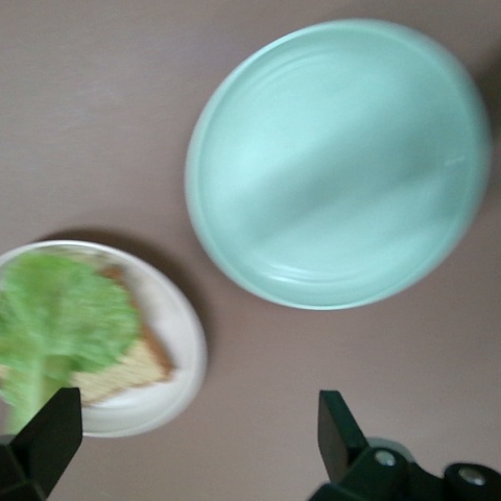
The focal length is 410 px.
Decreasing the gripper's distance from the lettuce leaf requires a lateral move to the left.
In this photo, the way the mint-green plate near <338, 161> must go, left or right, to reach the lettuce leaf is left.
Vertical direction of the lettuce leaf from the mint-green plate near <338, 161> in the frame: down
